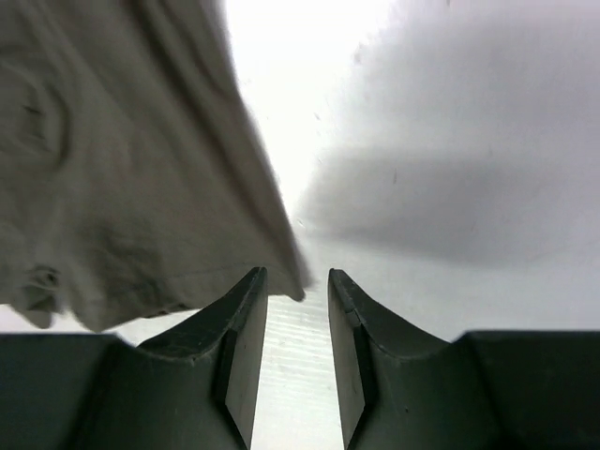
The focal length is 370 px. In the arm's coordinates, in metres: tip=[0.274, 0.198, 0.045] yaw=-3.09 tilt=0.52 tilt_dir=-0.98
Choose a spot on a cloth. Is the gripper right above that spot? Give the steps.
Cloth: at (141, 203)
Where the gripper would land: (313, 234)
Offset right in the picture ~ -0.101 m
Offset up in the picture ~ 0.006 m
Picture right, in the arm's axes = (cos(yaw), sin(yaw)) = (cos(-3.09), sin(-3.09)) = (-0.999, -0.052)
Picture up, in the arm's axes = (-sin(yaw), cos(yaw)) = (0.052, -0.999)
Move = offset right * picture right + offset up * picture up = -0.101 * (-0.999, -0.052) + 0.006 * (0.052, -0.999) = (0.101, -0.001) m
New position = tip + move = (0.274, 0.198) + (0.101, -0.001) = (0.375, 0.197) m
Distance to move = sqrt(0.101**2 + (-0.001)**2) = 0.101 m
Lined up (within 0.02 m)? 0.101 >= 0.02, so no
